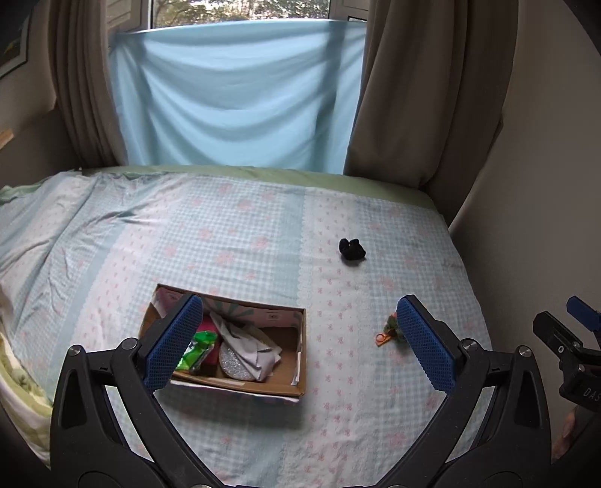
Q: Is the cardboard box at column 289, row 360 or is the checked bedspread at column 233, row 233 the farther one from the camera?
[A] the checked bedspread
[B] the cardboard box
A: A
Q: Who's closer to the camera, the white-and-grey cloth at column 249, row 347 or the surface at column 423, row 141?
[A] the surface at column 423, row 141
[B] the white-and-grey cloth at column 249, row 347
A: B
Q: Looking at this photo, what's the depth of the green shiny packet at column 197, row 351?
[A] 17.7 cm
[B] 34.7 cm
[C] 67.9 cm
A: B
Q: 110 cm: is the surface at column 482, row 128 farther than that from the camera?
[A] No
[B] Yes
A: A
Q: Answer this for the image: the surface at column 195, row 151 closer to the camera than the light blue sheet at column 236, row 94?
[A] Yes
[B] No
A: B
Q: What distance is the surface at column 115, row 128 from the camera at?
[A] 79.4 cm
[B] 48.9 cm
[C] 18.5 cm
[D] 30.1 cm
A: A
